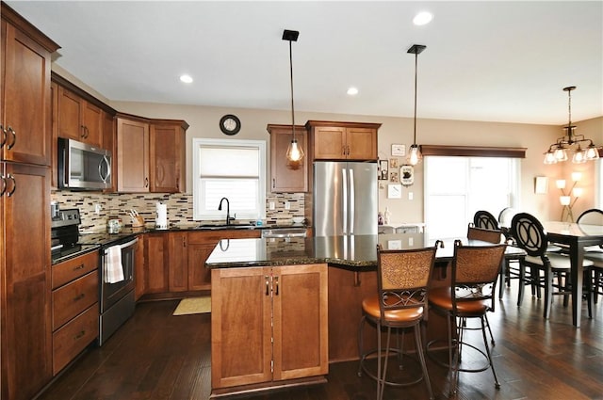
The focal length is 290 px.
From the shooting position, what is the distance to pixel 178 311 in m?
3.40

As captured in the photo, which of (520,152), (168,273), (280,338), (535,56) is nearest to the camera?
(280,338)

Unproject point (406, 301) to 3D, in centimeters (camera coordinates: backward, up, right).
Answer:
(-182, -63, 66)

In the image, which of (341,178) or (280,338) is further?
(341,178)

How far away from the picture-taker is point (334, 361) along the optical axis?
230 centimetres

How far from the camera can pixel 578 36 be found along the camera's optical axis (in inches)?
98.1

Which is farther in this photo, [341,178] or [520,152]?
[520,152]

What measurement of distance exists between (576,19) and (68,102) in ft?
14.1

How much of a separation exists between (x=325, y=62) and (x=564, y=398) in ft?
10.6

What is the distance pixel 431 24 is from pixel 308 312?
2374mm

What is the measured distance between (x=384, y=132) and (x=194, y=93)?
305cm

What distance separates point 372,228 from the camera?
13.6 feet

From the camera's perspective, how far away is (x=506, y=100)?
418 centimetres

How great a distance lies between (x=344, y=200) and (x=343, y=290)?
1882 mm

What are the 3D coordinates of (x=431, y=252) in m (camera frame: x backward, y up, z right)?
(-1.74, -0.32, 0.78)

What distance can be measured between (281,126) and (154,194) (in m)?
2.06

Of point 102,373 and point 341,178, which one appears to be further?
point 341,178

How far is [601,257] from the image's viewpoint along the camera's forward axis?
10.8ft

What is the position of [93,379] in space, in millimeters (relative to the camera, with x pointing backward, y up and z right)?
(-2119, -1308, -1510)

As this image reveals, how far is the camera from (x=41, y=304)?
6.31ft

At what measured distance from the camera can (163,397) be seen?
75.2 inches

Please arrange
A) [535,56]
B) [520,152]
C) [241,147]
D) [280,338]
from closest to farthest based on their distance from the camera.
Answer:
[280,338], [535,56], [241,147], [520,152]

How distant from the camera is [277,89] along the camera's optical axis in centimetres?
371
